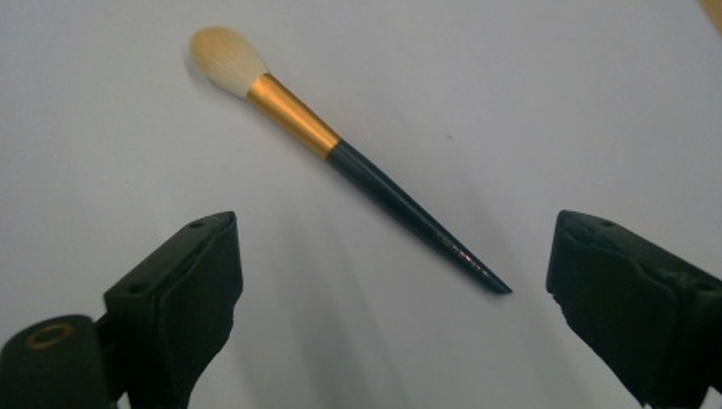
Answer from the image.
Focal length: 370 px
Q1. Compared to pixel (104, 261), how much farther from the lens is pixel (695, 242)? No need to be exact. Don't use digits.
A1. Seven centimetres

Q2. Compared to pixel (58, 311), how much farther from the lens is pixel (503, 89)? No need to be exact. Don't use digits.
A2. Seven centimetres

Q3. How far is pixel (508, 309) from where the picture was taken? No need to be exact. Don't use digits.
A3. Seventeen centimetres

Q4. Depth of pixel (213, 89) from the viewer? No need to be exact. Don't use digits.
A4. Seventeen centimetres

